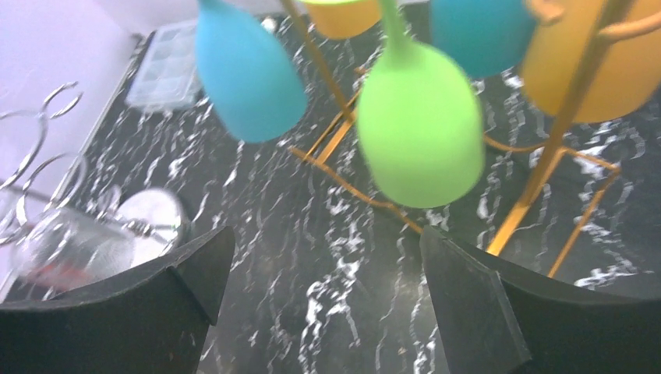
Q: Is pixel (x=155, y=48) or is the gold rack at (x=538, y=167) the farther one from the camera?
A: Pixel (x=155, y=48).
